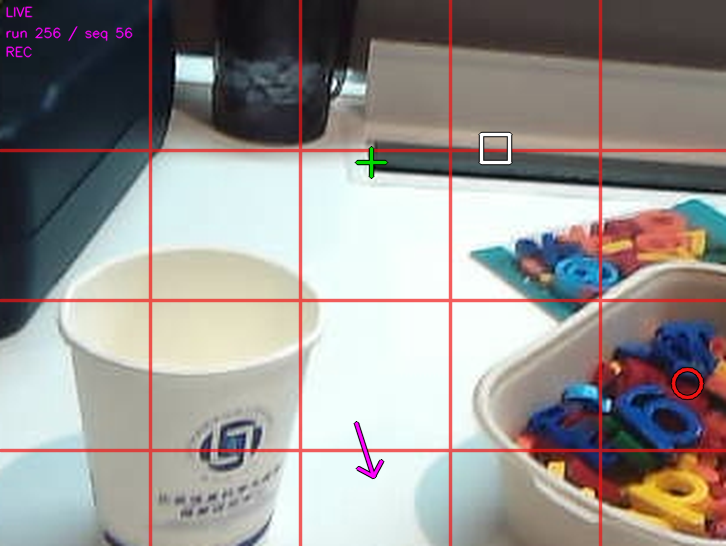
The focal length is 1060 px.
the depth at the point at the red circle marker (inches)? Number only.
16.0
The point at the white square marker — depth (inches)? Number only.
27.6
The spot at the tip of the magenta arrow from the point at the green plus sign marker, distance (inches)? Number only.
11.7
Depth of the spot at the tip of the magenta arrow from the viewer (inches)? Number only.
15.5
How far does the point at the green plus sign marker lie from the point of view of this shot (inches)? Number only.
25.8
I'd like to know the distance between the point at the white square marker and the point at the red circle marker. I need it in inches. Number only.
12.6
